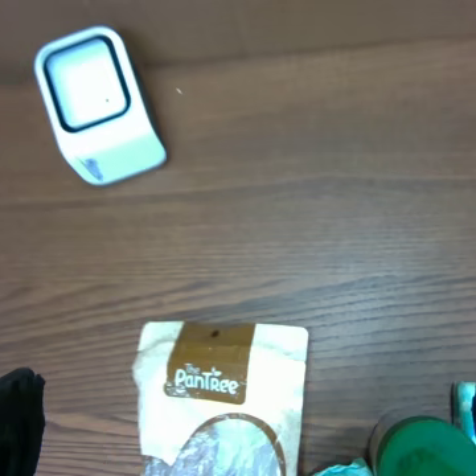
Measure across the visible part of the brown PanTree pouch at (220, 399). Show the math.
Physical size ≈ 13.2 cm
Edge pixels: (139, 399), (302, 399)
Apparent size = 302 − 139 = 163 px
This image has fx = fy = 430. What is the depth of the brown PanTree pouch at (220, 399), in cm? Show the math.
Depth = focal length × physical size ÷ apparent size = 430 × 13.2 ÷ 163 = 34.8 cm
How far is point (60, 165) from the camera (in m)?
0.471
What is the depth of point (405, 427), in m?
0.270
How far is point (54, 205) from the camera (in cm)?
45.6
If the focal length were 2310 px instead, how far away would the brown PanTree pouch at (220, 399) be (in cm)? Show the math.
Depth = focal length × physical size ÷ apparent size = 2310 × 13.2 ÷ 163 = 187.1 cm
